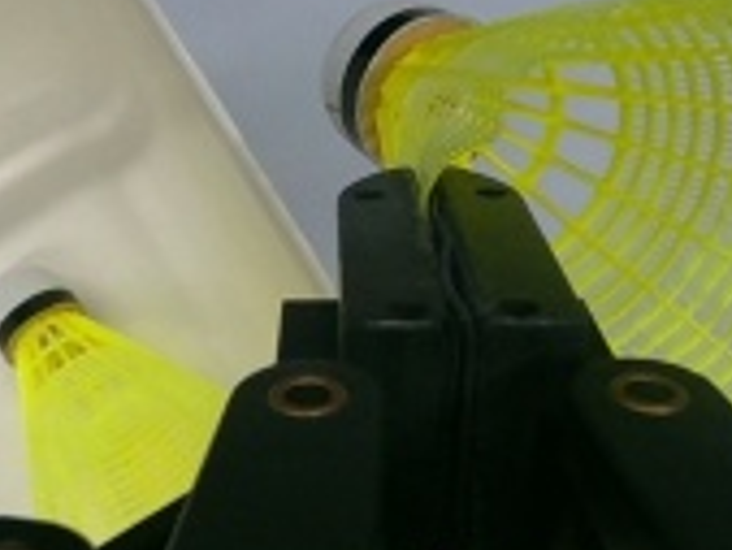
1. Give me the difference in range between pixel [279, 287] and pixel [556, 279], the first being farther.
0.201 m
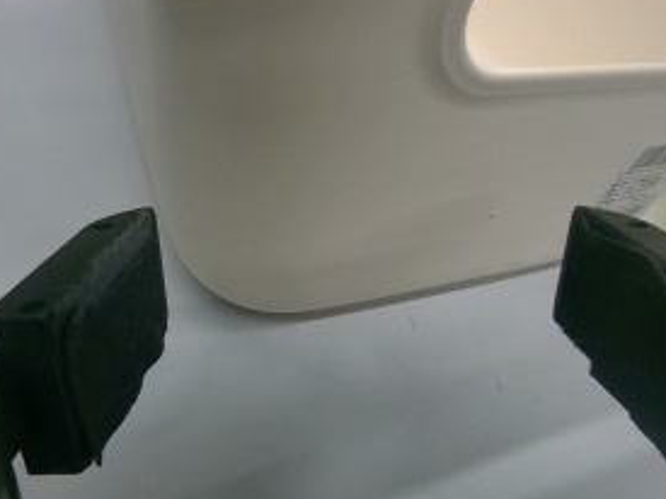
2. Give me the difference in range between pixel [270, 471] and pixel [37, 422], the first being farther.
0.054 m
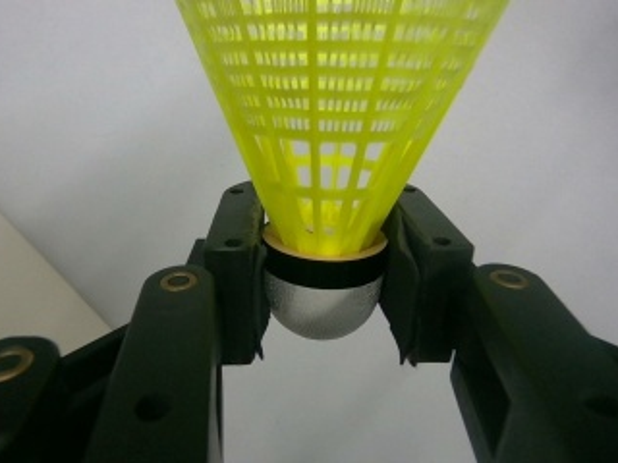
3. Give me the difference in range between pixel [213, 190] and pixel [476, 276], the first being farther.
0.146 m
